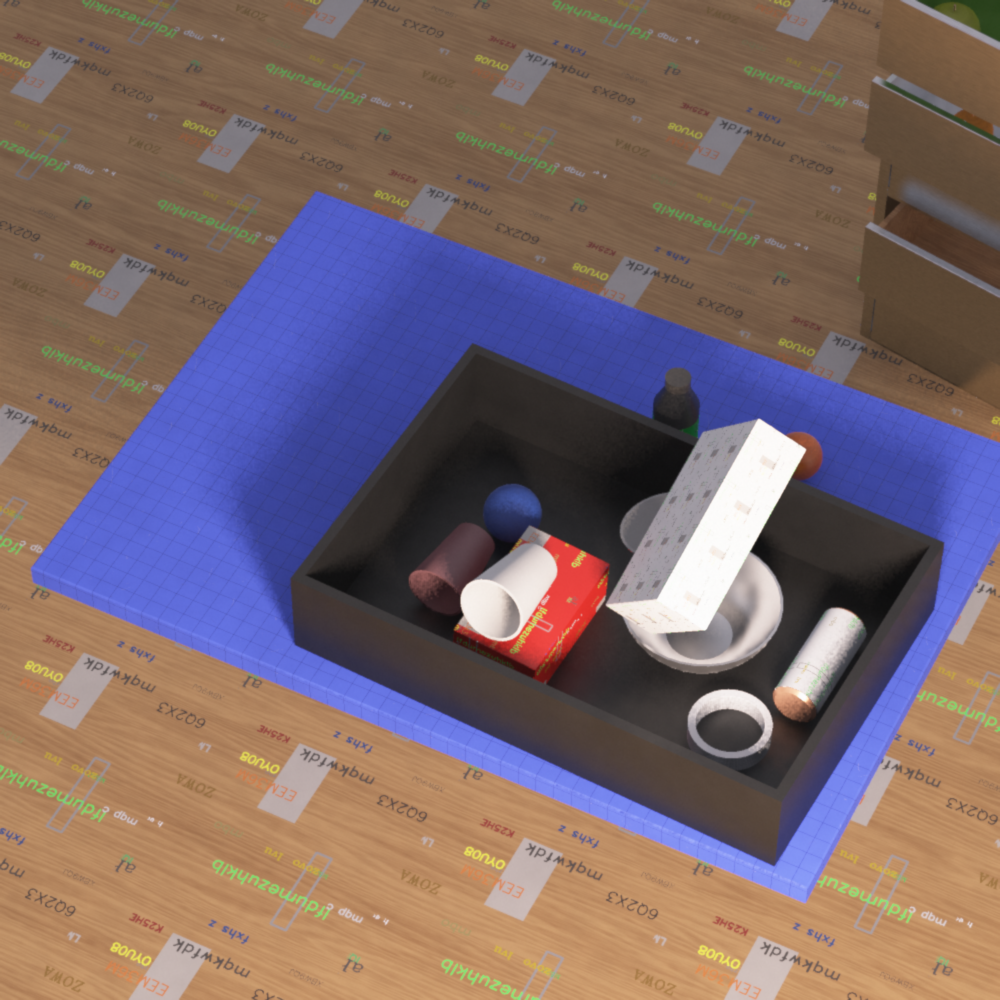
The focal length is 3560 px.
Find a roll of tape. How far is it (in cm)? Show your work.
Pixel: (735, 703)
Edge pixels: (691, 709), (769, 744)
Span in pixels = √((769 - 691)² + (744 - 709)²) = 85 px
Real span ≈ 9.5 cm
Distance = focal length × real span / span in pixels = 3560 × 9.5 / 85 = 397.9 cm
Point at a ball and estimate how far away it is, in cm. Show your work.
Pixel: (511, 512)
Edge pixels: (487, 528), (535, 495)
Span in pixels = √((535 - 487)² + (528 - 495)²) = 58 px
Real span ≈ 6.6 cm
Distance = focal length × real span / span in pixels = 3560 × 6.6 / 58 = 405.1 cm
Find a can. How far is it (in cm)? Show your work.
Pixel: (819, 664)
Edge pixels: (787, 715), (852, 613)
Span in pixels = √((852 - 787)² + (715 - 613)²) = 121 px
Real span ≈ 13.9 cm
Distance = focal length × real span / span in pixels = 3560 × 13.9 / 121 = 409.0 cm
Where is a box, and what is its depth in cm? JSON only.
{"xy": [705, 527], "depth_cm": 373.9}
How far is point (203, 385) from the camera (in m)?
4.231
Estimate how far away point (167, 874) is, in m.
4.674
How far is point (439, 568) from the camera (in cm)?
396.2
